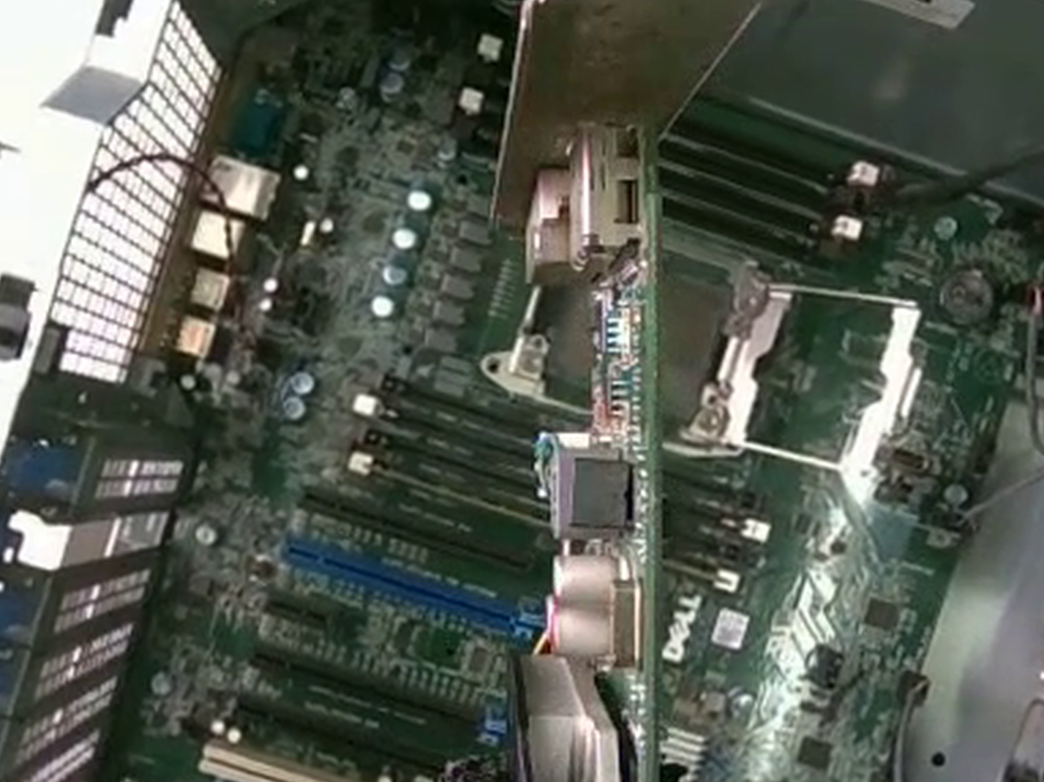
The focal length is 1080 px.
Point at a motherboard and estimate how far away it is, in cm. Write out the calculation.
Pixel: (366, 350)
Edges: (183, 391), (945, 591)
Span in pixels = √((945 - 183)² + (591 - 391)²) = 788 px
Physical span ≈ 29.7 cm
Distance = focal length × physical span / span in pixels = 1080 × 29.7 / 788 = 40.7 cm
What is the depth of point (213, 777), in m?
0.402
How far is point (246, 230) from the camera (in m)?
0.374
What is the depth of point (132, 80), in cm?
26.4
